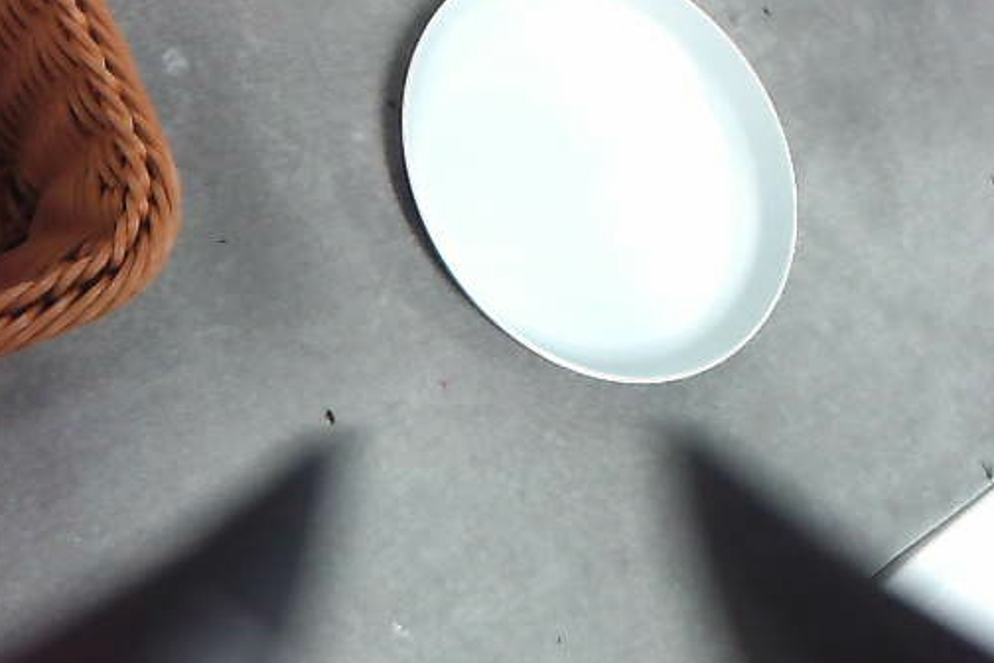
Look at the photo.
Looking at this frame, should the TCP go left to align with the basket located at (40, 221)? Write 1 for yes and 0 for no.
1
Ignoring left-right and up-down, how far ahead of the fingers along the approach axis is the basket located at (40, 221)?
14.5cm
